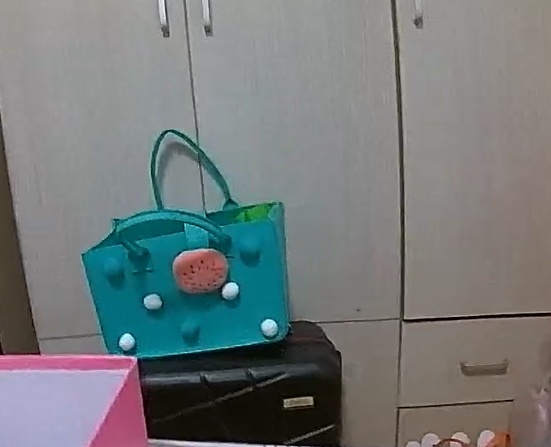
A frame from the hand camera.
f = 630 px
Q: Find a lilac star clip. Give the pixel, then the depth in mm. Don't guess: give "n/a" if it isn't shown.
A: n/a
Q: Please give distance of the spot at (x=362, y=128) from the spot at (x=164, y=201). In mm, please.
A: 367mm
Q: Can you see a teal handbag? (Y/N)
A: Y
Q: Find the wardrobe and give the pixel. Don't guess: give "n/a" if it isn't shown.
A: (x=275, y=51)
